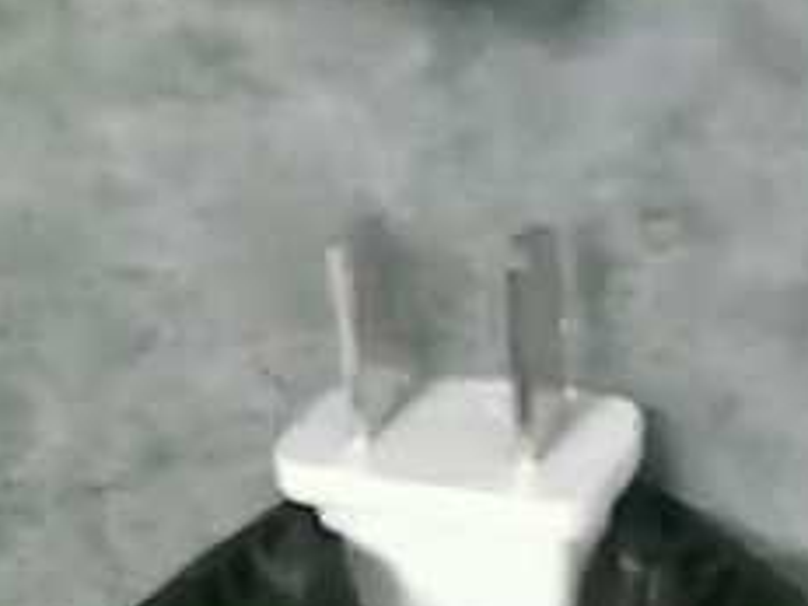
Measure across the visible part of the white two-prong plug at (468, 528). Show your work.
Real size ~ 2.4 cm
Edge pixels: (279, 487), (590, 555)
Apparent size = sqrt((590 - 279)**2 + (555 - 487)**2) = 318 px
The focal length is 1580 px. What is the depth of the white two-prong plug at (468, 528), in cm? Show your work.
Depth = focal length * real size / apparent size = 1580 * 2.4 / 318 = 11.9 cm
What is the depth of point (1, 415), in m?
0.144
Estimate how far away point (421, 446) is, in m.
0.122
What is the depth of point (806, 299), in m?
0.126
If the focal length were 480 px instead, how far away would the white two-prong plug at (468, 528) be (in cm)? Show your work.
Depth = focal length * real size / apparent size = 480 * 2.4 / 318 = 3.6 cm
